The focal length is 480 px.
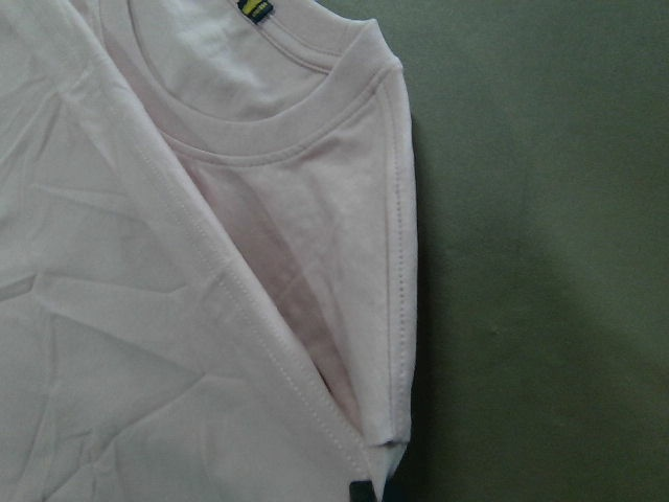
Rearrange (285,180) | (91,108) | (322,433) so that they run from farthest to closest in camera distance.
(91,108) → (285,180) → (322,433)

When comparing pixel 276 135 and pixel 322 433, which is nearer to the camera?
pixel 322 433

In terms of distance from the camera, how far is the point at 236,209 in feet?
0.721

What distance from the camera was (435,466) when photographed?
7.52 inches

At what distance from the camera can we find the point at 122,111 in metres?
0.229

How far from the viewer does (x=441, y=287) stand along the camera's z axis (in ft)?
0.645

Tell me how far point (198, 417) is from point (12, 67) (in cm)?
21.2

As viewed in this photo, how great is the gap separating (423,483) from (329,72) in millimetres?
175

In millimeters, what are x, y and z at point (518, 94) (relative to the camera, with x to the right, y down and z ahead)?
(74, -63, 196)

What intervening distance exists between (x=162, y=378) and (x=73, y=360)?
0.161 feet

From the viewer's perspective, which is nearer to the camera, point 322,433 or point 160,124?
point 322,433

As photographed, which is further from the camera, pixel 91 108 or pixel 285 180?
pixel 91 108

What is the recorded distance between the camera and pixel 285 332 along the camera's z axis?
0.619 feet

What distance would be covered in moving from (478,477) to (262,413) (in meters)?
0.088

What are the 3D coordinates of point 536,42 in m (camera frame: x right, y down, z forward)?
(0.082, -0.084, 0.196)

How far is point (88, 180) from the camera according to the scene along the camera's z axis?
0.239 meters

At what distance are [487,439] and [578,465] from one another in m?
0.033

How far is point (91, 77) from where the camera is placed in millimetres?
238

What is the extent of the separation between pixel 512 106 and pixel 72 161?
21.0cm

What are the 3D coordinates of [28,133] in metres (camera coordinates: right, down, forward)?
(-0.160, -0.060, 0.251)

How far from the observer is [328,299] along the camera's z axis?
0.199m

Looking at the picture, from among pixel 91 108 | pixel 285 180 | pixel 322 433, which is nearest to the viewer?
pixel 322 433

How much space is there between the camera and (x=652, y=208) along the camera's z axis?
181mm
